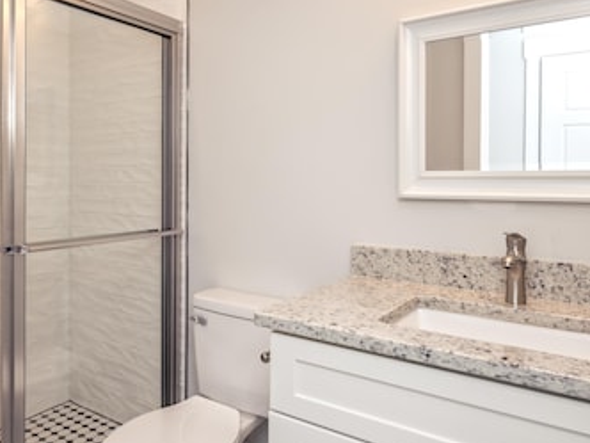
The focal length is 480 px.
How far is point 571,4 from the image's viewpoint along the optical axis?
48.7 inches

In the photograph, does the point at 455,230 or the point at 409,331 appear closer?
the point at 409,331

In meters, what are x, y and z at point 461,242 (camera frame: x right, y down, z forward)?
(0.46, 0.05, 1.42)

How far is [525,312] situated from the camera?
4.09 ft

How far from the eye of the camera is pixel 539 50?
129cm

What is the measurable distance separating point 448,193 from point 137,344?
4.47ft

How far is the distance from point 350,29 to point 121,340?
1.50 metres

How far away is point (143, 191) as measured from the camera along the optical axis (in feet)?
6.18

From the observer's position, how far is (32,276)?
157 cm

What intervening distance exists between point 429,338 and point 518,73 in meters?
0.77

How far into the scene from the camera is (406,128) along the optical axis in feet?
4.75

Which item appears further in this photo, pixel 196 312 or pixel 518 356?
pixel 196 312

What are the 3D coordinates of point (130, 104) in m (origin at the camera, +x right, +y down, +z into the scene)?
(-0.68, -0.48, 1.85)

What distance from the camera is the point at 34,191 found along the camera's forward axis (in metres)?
1.48

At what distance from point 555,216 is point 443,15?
24.7 inches

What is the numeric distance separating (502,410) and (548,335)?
369mm

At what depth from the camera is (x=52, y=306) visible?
168cm

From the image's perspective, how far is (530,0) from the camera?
127 cm

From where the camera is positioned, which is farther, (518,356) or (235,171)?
(235,171)

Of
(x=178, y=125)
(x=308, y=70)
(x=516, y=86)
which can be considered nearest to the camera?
(x=516, y=86)

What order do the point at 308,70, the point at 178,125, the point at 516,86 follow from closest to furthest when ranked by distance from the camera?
1. the point at 516,86
2. the point at 308,70
3. the point at 178,125

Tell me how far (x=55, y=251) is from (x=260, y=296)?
2.51 ft

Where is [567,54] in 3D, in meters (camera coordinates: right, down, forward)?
(0.69, -0.43, 1.26)
